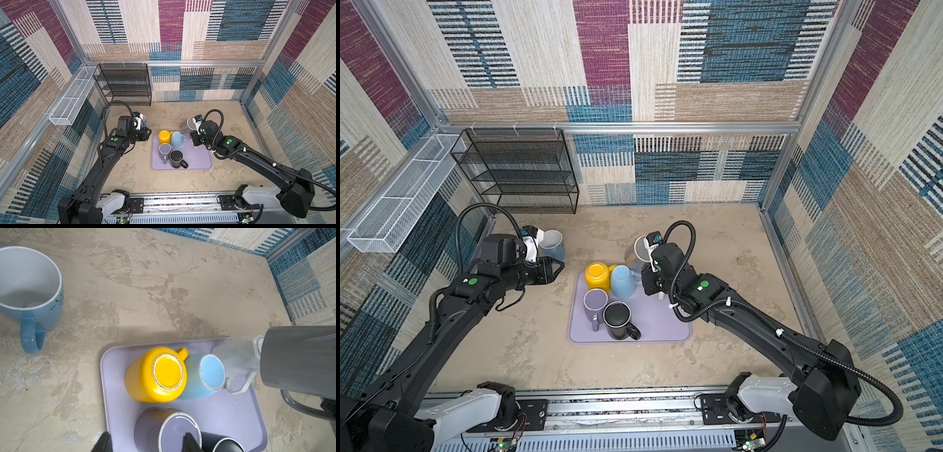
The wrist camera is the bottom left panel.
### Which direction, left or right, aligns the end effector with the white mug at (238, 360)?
Right.

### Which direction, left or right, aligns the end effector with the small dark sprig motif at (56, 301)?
Left.

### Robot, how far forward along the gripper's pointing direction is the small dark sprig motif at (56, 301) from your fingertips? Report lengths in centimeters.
15.7 cm.

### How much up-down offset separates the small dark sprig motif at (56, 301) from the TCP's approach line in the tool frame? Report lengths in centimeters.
Up 4.5 cm.

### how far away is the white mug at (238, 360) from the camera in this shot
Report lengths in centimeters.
33.6 cm.

